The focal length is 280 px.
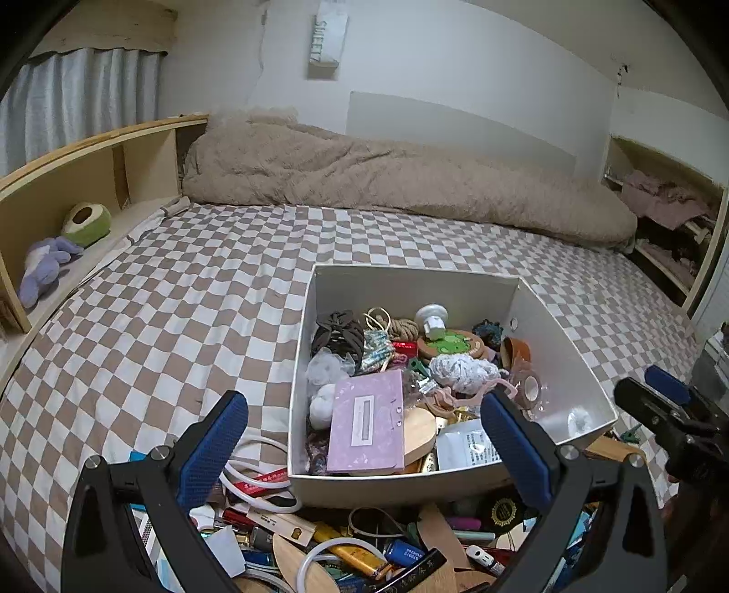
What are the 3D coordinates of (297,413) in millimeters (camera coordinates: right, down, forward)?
(-49, 78, 202)

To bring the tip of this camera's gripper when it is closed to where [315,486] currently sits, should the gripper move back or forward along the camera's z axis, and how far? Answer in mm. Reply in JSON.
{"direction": "forward", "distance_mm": 27}

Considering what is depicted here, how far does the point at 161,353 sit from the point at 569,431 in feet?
1.677

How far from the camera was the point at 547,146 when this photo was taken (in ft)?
3.079

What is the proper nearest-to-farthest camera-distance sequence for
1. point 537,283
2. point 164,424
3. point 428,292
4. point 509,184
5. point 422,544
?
point 422,544 < point 164,424 < point 428,292 < point 537,283 < point 509,184

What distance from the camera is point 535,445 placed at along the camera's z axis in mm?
66

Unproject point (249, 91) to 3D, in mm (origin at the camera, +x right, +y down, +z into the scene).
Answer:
(-451, -889, 799)

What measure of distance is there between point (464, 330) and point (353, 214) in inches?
20.76

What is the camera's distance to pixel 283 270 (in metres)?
0.524

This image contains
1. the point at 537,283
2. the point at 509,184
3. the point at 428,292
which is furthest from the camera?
the point at 509,184

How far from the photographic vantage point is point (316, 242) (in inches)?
24.71

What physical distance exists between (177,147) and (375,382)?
1.038 meters

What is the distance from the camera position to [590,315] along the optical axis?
1.695 ft

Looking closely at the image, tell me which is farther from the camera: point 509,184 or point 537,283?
point 509,184

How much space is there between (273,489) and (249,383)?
144 millimetres

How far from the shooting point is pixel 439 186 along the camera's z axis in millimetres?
826

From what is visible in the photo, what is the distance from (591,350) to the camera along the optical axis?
0.424 meters

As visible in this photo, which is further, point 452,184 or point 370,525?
point 452,184

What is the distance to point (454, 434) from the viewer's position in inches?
9.09

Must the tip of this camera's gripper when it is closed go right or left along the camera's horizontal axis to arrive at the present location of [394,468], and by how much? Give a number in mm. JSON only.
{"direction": "right", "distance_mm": 25}

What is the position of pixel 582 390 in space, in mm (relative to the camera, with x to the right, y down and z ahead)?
(248, 87, 232)

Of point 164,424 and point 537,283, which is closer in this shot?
point 164,424

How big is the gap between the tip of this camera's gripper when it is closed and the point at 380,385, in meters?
0.123

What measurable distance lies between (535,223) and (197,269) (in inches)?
40.64

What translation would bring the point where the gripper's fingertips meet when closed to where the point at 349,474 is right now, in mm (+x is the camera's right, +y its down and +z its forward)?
(-9, 97, 70)

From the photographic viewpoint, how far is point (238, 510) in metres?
0.195

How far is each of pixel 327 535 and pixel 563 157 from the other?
5.294 ft
